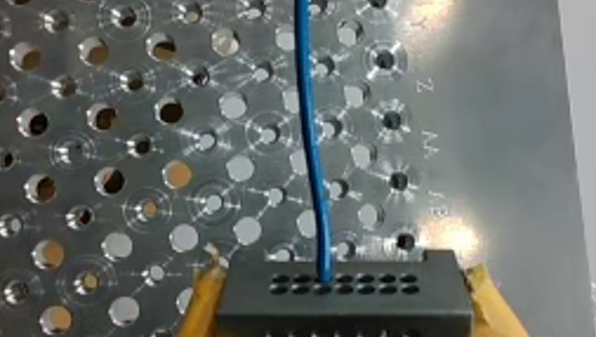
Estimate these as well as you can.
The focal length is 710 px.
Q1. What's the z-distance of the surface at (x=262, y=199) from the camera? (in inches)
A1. Approximately 9 inches.

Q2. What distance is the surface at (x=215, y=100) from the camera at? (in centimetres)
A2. Looks like 23 centimetres.

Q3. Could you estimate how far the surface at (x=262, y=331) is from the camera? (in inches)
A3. 4 inches from the camera.

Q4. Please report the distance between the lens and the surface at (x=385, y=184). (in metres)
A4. Approximately 0.23 metres.

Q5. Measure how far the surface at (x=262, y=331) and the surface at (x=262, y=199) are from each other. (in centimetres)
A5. Best guess: 12 centimetres.

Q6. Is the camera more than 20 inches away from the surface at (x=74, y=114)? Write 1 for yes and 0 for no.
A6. 0

